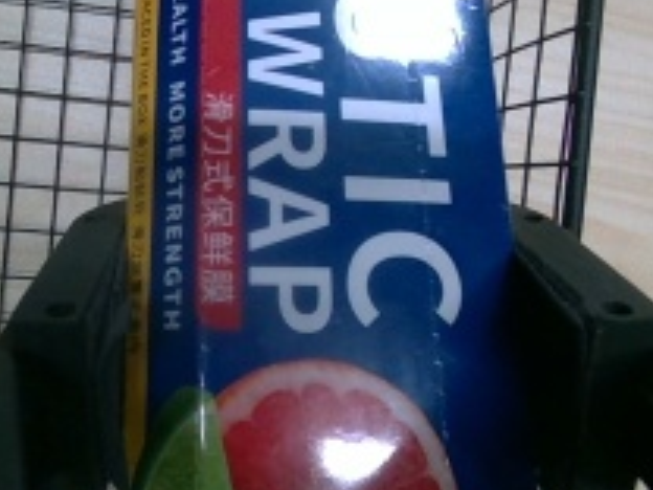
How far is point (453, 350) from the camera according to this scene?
86 mm

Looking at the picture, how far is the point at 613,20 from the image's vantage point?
22.4 centimetres

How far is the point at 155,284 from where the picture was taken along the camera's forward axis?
8.1 cm

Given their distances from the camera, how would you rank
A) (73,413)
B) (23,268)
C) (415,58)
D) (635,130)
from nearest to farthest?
(73,413)
(415,58)
(23,268)
(635,130)

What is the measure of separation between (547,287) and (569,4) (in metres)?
0.164

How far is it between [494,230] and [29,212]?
14.1 cm

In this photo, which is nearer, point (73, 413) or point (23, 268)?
point (73, 413)

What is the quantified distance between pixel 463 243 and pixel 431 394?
1.9 cm

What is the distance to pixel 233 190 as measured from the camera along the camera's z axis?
0.083 meters

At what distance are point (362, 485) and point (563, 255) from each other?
38 mm

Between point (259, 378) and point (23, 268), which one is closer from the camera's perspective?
point (259, 378)

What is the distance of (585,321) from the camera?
78 millimetres

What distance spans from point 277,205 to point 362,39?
2.6 cm

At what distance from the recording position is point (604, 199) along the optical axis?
0.227 meters

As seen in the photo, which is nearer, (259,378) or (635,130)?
(259,378)

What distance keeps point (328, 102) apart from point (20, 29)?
0.132 meters

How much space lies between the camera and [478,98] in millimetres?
94

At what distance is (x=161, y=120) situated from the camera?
0.279 feet

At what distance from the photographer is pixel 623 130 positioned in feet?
0.744

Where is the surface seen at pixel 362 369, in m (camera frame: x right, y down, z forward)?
(0.004, 0.014, 0.082)

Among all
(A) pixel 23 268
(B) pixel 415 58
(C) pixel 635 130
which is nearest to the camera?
(B) pixel 415 58

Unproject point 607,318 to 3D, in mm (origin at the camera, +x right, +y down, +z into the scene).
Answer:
(29, 8, 77)

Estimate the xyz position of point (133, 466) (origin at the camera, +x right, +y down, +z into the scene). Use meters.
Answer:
(-0.023, 0.026, 0.079)
